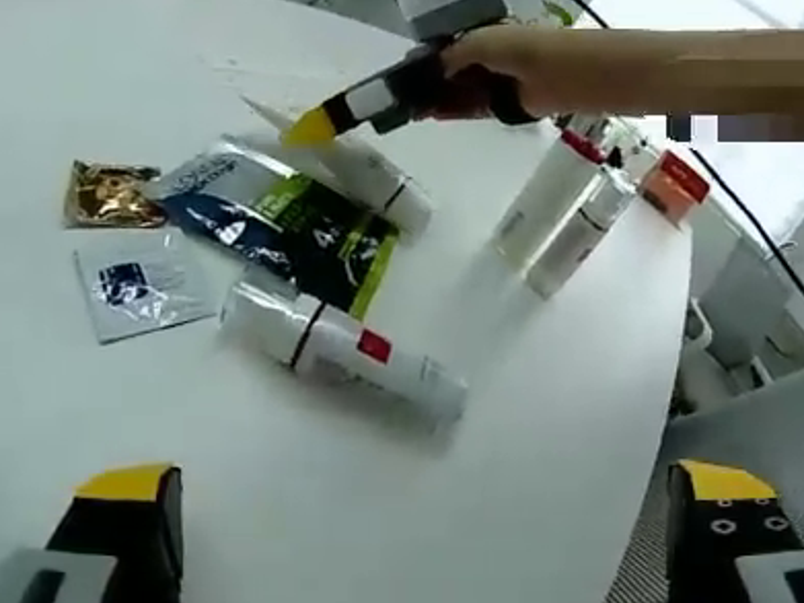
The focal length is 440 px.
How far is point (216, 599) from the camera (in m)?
0.105
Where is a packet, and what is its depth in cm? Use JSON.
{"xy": [233, 194], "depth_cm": 26.3}
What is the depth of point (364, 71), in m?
0.689
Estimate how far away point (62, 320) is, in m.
0.143
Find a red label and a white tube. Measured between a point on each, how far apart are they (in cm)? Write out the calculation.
Red label: at (373, 346), depth ≈ 19.5 cm
White tube: at (309, 336), depth ≈ 18.6 cm
Difference in the image plane ≈ 2.8 cm
Depth difference = 19.5 − 18.6 = 0.9 cm
Total distance = √(difference in the image plane² + depth difference²) = √(2.8² + 0.9²) = 2.9 cm
